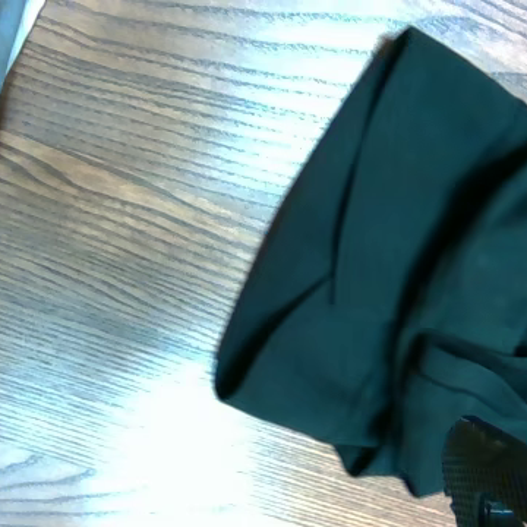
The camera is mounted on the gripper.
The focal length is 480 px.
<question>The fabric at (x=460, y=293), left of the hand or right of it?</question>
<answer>Right</answer>
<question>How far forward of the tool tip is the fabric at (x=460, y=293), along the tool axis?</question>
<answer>About 14.1 cm</answer>
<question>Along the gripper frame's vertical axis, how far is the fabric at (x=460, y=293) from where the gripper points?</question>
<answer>4.8 cm down</answer>
